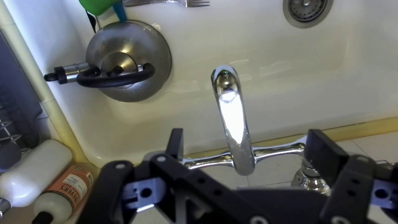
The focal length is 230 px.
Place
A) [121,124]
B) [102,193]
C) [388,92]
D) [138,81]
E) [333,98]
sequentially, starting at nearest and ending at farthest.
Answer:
[102,193] < [138,81] < [388,92] < [333,98] < [121,124]

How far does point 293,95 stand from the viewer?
2.109 feet

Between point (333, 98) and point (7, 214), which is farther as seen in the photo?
point (333, 98)

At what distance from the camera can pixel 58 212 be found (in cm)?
45.2

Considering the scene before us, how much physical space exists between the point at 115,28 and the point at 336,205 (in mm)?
576

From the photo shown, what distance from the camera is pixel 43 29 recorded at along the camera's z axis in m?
0.522

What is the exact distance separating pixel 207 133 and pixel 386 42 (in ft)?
1.534

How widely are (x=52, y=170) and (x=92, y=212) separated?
50.2 cm

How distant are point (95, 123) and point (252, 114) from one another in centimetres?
41.6

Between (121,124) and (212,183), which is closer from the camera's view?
(212,183)

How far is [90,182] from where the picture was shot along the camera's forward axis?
536 mm

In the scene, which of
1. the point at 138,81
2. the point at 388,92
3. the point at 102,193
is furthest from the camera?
the point at 388,92

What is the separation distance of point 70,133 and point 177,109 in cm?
28.7

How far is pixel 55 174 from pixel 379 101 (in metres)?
0.735

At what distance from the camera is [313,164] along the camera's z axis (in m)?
0.149

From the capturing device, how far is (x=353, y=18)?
0.557 meters

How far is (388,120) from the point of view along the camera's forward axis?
500mm

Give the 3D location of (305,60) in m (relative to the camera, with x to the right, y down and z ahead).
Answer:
(0.279, -0.143, 0.613)

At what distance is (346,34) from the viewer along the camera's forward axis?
57.7 centimetres

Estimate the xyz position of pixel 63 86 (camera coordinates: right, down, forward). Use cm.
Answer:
(-31.3, -6.1, 51.7)

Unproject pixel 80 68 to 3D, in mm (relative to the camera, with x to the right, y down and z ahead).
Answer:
(-259, -96, 489)

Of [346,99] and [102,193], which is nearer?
[102,193]

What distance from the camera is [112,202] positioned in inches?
3.35
